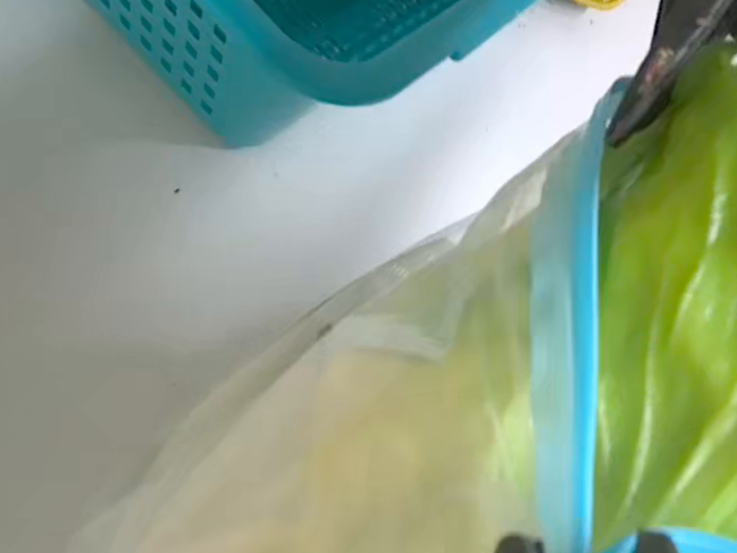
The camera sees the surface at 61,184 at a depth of 30.8 centimeters.
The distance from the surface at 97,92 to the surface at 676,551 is 29.0 centimeters.
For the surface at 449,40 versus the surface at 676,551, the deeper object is the surface at 449,40.
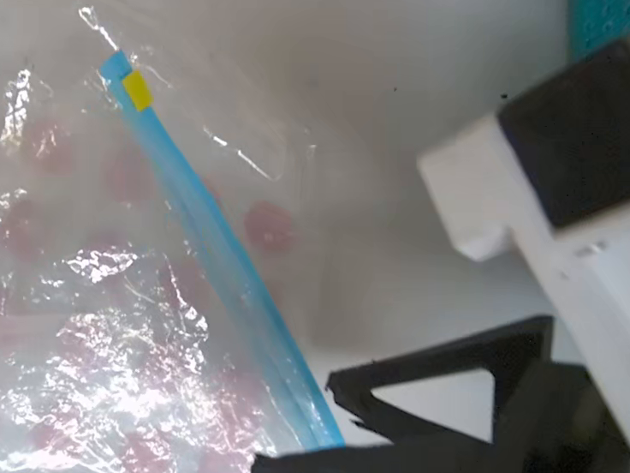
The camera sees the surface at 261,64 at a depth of 33.6 centimeters.
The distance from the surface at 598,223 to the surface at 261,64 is 21.6 centimeters.
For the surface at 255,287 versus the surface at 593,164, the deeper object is the surface at 255,287.
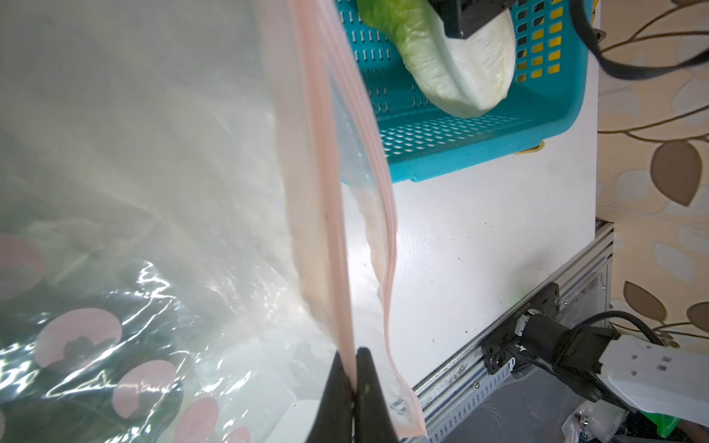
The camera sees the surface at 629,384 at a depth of 28.6 centimeters.
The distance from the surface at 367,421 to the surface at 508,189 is 39.2 centimeters.
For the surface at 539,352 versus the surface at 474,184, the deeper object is the surface at 539,352.
